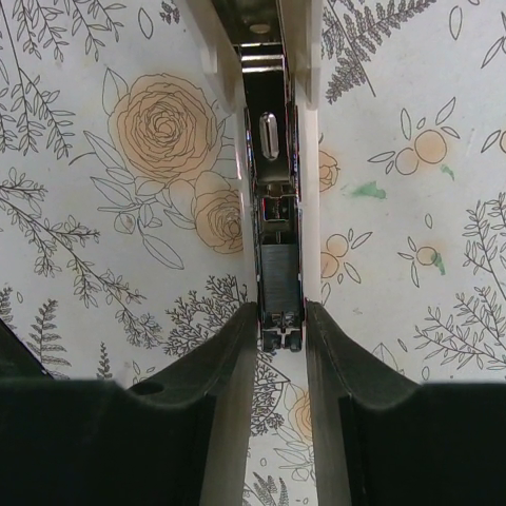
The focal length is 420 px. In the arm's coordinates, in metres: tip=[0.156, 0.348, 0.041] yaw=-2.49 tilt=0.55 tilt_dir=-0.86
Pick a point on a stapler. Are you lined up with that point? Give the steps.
Stapler: pixel (259, 46)
Spot straight below the gripper: (281, 310)
Error right in the picture ≈ -0.003 m
Error up in the picture ≈ 0.082 m
Picture right, in the arm's axes = (cos(yaw), sin(yaw)) = (cos(-2.49), sin(-2.49)) = (-0.795, -0.606)
Picture up, in the arm's axes = (-sin(yaw), cos(yaw)) = (0.606, -0.795)
Move = error right × picture right + error up × picture up = -0.003 × (-0.795, -0.606) + 0.082 × (0.606, -0.795) = (0.052, -0.063) m
Target = tip + move = (0.156, 0.348) + (0.052, -0.063) = (0.208, 0.285) m
Length of the move = √(0.052² + (-0.063)²) = 0.082 m
Lined up (within 0.02 m)? 0.082 ≥ 0.02, so no
